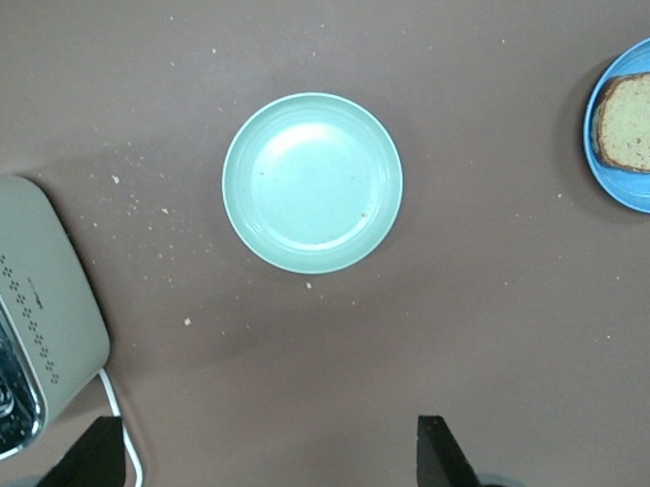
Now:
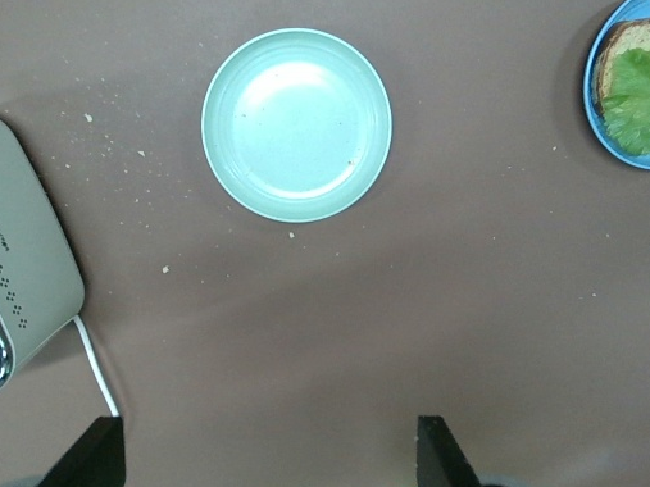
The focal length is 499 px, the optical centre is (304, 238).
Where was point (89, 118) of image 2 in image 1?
[116, 180]
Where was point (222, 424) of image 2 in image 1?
[243, 476]
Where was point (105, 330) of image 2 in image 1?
[129, 382]
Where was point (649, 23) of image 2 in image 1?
[641, 78]
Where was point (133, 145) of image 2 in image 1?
[157, 203]
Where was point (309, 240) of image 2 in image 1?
[326, 290]
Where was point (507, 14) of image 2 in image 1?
[506, 73]
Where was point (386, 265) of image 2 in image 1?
[402, 313]
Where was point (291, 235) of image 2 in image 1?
[308, 285]
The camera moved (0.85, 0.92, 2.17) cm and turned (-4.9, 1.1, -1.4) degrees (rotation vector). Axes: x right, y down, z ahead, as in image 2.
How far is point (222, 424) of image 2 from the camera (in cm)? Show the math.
Same point in image 1: (243, 476)
Lens distortion: small
With the camera's turn undone = (243, 476) rotated by (4.9, -1.1, 1.4) degrees = (231, 424)
Disparity in x = 231 − 222 = 9 px, too small to triangulate
Estimated depth ≈ 62.6 cm
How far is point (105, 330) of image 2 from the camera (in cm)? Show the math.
Same point in image 1: (129, 382)
Lens distortion: small
With the camera's turn undone = (129, 382) rotated by (4.9, -1.1, 1.4) degrees = (119, 333)
Disparity in x = 119 − 105 = 14 px
Pixels from centre = 119 − 304 = -185 px
Depth = (focal length × move right − pixels from centre × move ahead) / disparity = (499 × 0.85 − (-185) × 2.17) / 14 = (424.15 − (-401.45)) / 14 = 825.6 / 14 = 59.0 cm
